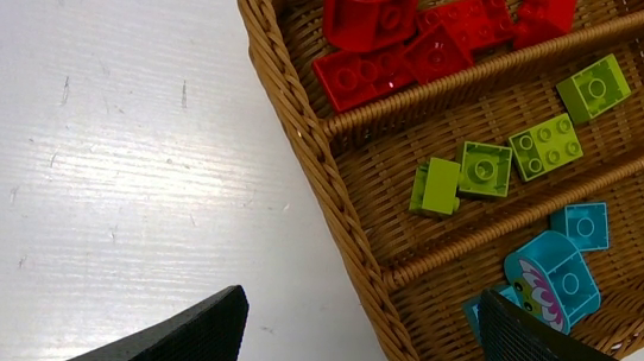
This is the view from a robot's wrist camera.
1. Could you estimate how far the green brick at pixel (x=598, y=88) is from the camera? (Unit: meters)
~0.315 meters
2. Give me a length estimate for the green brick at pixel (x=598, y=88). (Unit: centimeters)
~4.3 centimeters
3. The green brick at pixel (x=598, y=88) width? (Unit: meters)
~0.031 meters
